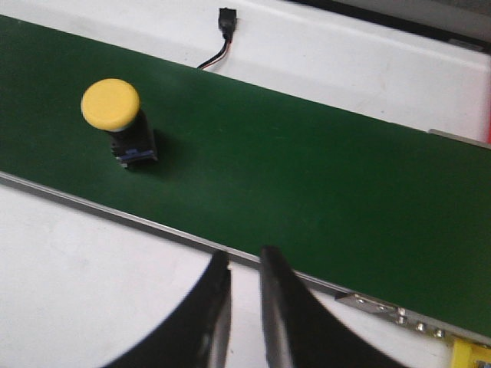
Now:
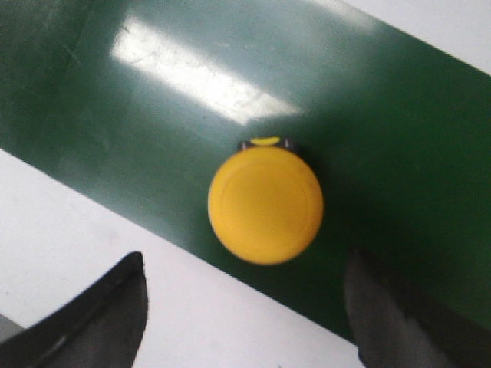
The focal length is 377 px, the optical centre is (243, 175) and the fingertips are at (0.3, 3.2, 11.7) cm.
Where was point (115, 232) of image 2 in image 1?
[86, 260]
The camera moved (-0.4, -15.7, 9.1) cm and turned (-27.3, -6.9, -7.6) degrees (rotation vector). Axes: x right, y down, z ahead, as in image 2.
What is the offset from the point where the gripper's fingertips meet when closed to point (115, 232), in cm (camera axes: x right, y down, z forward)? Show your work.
Match in image 1: (86, 260)
Lens distortion: small
Without the rotation = (86, 260) rotated by (27.3, 6.9, 7.6) degrees = (137, 59)
Parallax in y = 59 - 232 = -173 px
Pixels from centre = 59 - 175 = -116 px
Depth = (focal length * move down - pixels from centre * move ahead) / parallax = (377 * (-15.7) - (-116) * 9.1) / (-173) = (-5918.9 - (-1055.6)) / (-173) = -4863.3 / (-173) = 28.1 cm
Right of the camera = (x - centre x) * depth / focal length = (115 - 243) * 28.1 / 377 = -9.5 cm
Down from the camera = (y - centre y) * depth / focal length = (232 - 175) * 28.1 / 377 = 4.2 cm
From the fingertips = (right, down, depth) - fingertips = (-9.5, 4.2, 28.1) - (0.3, 3.2, 11.7) = (-9.8, 1.0, 16.4) cm
Is that point where the fingertips would close? no
